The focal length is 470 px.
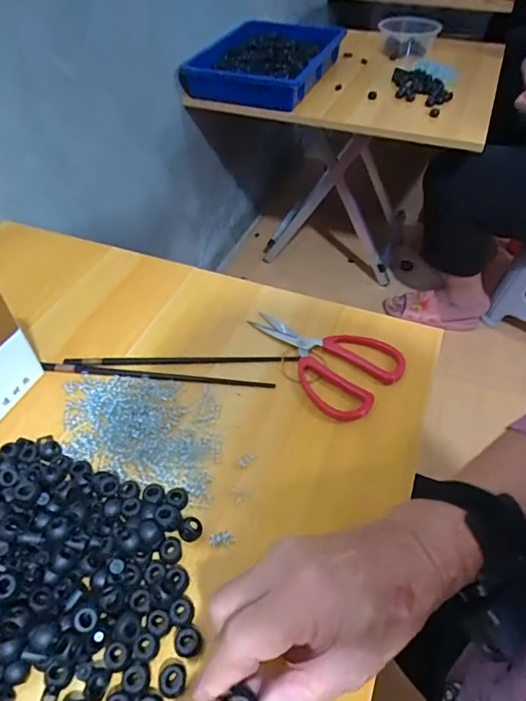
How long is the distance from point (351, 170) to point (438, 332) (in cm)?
98.2

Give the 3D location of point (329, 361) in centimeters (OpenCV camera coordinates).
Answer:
(6.8, 1.1, 47.1)

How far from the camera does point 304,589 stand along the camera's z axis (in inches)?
9.14

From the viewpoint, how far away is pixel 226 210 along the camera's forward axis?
131.7 centimetres

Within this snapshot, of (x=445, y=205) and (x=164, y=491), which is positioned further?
(x=445, y=205)

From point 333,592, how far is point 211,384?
9.90 inches

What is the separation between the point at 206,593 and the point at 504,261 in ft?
4.561

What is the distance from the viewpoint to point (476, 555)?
0.879 feet

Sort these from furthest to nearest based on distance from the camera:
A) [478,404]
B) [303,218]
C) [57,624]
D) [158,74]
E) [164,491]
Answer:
1. [303,218]
2. [478,404]
3. [158,74]
4. [164,491]
5. [57,624]

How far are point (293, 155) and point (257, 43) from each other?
44.4 centimetres

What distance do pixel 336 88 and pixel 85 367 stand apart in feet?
2.818

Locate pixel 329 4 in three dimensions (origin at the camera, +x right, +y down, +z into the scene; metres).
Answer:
(0.252, -1.312, 1.766)

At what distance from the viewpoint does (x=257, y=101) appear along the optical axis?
2.999 feet

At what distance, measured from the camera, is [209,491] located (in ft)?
1.240

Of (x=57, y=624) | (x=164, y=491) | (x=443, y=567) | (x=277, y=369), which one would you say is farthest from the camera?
(x=277, y=369)

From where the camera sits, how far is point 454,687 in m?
0.368

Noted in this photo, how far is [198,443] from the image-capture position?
406 millimetres

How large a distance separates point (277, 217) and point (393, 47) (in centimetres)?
69.4

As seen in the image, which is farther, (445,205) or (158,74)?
(445,205)

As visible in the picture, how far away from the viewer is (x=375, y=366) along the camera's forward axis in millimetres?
460

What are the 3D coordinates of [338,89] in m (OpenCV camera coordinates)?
(0.162, -0.558, 0.996)

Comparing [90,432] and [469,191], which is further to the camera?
[469,191]

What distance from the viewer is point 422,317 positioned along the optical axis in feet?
4.007
